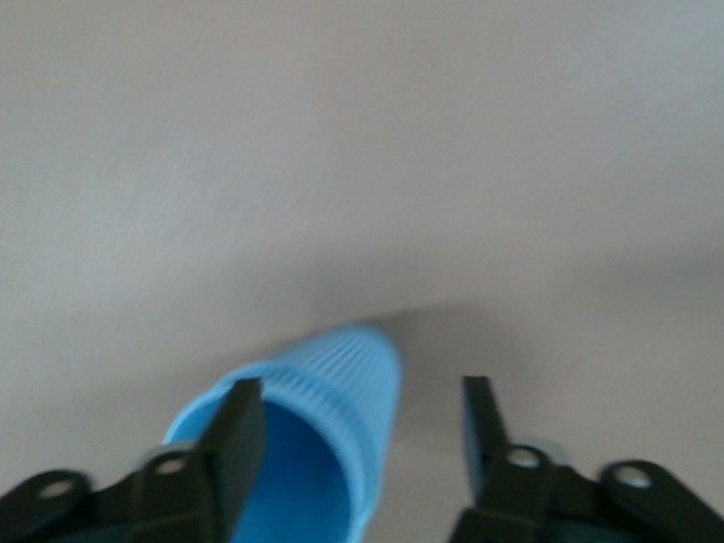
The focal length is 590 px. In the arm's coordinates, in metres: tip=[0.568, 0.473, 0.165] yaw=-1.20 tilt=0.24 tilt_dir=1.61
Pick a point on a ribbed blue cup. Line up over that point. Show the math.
Ribbed blue cup: pixel (343, 410)
Spot straight below the gripper: (446, 286)
Error right in the image ≈ -0.022 m
Error up in the image ≈ -0.025 m
Image right, in the arm's axes = (cos(yaw), sin(yaw)) = (cos(-1.20), sin(-1.20)) = (0.362, -0.932)
Image up, in the arm's axes = (-sin(yaw), cos(yaw)) = (0.932, 0.362)
Move = error right × image right + error up × image up = -0.022 × (0.362, -0.932) + (-0.025) × (0.932, 0.362) = (-0.031, 0.011) m
Target = tip + move = (0.568, 0.473) + (-0.031, 0.011) = (0.537, 0.484) m
Distance to move = √((-0.031)² + 0.011²) = 0.033 m
Lined up before moving (within 0.02 m)? 0.033 ≥ 0.02, so no
